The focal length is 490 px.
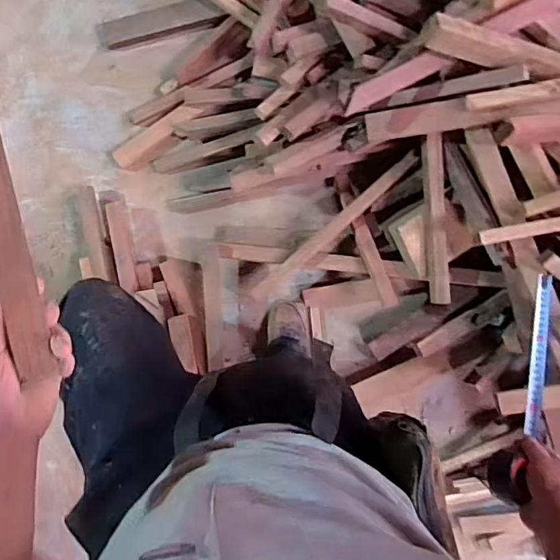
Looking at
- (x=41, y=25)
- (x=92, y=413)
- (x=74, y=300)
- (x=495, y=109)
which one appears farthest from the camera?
(x=41, y=25)

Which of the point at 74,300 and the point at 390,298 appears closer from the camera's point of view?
the point at 74,300

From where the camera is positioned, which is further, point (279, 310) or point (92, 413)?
point (279, 310)

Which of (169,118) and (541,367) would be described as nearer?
(541,367)

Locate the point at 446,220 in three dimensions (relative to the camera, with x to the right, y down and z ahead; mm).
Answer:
(381, -150, 1197)

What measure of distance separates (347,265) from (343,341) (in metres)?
0.21

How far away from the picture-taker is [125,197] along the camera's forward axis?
127.1cm

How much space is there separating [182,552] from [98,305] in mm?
480

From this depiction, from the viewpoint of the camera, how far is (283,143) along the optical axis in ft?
3.81

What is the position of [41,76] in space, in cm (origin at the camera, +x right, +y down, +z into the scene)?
(-64.8, -55.4, 121.5)

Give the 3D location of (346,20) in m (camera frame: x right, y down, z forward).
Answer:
(0.135, -0.561, 1.025)

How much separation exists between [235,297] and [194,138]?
0.43 m

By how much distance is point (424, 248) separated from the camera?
1182mm

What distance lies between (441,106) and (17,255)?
3.067 ft

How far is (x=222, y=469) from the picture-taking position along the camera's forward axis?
0.40m

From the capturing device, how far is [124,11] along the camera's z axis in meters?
1.21

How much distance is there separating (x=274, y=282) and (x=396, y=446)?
751 millimetres

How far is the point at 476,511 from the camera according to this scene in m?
1.40

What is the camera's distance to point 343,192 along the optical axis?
4.210ft

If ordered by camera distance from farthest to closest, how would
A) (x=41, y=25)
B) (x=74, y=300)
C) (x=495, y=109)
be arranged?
(x=41, y=25) → (x=495, y=109) → (x=74, y=300)

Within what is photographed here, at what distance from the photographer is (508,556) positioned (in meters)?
1.40

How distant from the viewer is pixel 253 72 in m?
1.21

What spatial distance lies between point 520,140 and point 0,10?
51.92 inches
